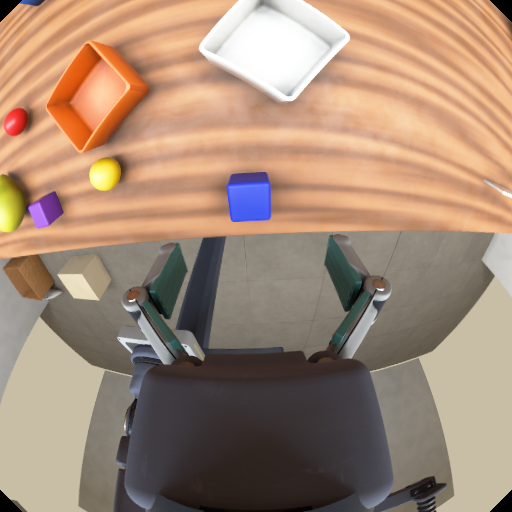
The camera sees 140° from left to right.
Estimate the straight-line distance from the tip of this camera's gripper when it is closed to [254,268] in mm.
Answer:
1391

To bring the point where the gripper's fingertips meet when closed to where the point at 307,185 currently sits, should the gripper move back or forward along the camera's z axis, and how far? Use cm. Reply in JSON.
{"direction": "forward", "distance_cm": 10.9}

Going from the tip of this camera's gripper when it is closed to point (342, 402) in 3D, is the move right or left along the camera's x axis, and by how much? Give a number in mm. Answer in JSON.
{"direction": "right", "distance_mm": 23}

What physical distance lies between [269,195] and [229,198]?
41mm

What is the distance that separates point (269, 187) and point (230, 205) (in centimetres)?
4.5

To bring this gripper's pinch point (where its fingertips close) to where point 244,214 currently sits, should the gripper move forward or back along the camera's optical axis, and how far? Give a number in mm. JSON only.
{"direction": "forward", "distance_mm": 84}

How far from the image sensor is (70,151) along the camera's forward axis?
0.622 ft

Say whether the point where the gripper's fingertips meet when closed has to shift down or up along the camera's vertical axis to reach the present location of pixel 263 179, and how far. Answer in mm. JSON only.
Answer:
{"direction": "up", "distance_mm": 77}

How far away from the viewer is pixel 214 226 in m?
0.280

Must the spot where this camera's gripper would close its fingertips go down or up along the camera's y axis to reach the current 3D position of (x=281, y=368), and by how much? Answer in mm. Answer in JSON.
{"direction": "down", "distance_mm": 34}

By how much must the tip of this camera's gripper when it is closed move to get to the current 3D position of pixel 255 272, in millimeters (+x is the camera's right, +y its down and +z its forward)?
(-3, 125, 1412)

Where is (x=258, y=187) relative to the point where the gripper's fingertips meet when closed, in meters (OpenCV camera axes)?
(0.003, -0.066, 0.065)

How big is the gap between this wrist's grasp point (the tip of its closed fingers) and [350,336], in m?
0.082

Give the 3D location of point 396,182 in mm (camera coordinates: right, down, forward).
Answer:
(198, -103, 235)

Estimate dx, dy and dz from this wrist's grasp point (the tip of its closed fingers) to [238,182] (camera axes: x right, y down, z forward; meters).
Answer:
(-0.017, -0.072, 0.066)

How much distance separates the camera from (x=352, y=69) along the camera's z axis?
0.494 feet

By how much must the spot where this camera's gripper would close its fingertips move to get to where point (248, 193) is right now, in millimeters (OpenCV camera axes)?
(-7, -61, 69)

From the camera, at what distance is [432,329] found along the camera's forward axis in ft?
8.110

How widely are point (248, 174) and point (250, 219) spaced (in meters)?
0.053

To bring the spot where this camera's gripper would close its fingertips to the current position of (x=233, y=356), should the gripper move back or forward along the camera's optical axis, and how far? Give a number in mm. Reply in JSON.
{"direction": "back", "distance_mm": 77}
